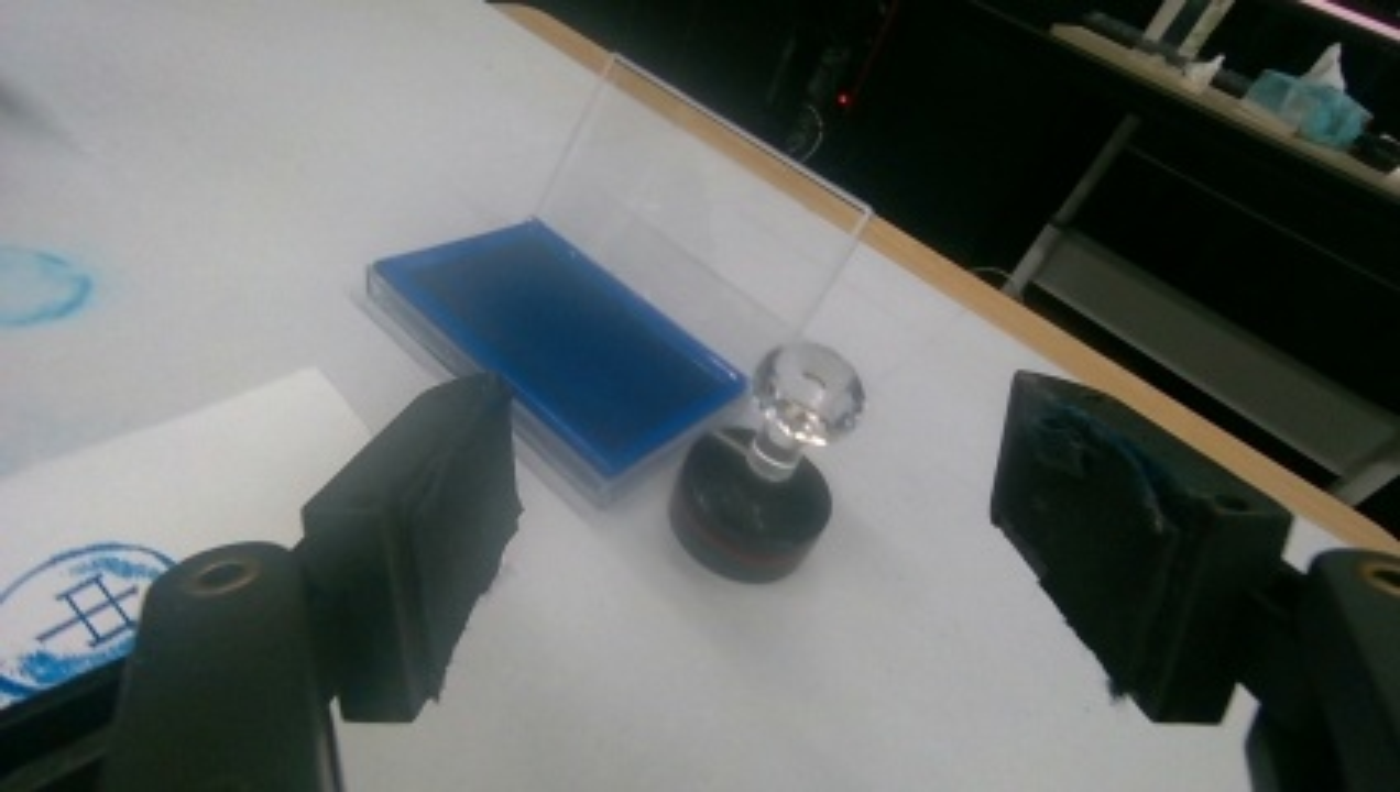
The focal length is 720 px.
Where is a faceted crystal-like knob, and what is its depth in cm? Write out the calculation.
Pixel: (810, 394)
Edge pixels: (761, 409), (857, 418)
Apparent span = √((857 − 761)² + (418 − 409)²) = 96 px
Real span ≈ 2.8 cm
Depth = focal length × real span / apparent span = 720 × 2.8 / 96 = 21.0 cm
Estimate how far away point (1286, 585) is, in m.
0.066
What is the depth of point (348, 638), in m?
0.066
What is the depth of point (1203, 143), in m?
0.971
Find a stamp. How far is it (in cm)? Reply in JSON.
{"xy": [70, 605], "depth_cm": 17.4}
